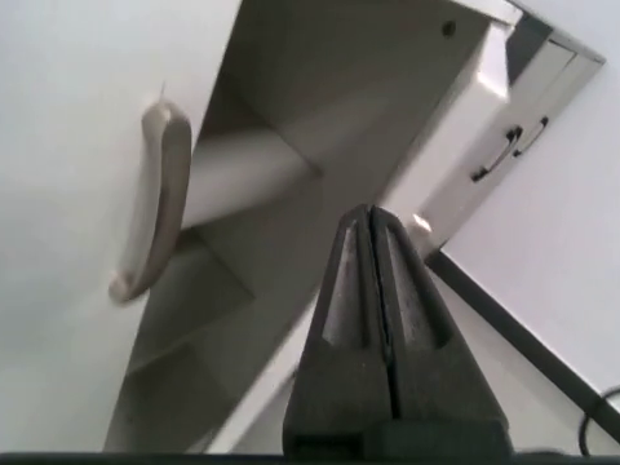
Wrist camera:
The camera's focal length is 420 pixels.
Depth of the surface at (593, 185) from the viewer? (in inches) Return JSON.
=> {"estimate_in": 36.0}
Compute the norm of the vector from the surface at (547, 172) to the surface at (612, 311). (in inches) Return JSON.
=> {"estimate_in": 14.5}
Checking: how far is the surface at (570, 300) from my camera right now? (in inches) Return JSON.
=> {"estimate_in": 39.3}
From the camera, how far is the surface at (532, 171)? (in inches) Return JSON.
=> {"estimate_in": 38.6}
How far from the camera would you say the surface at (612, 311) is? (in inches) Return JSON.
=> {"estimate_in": 37.3}
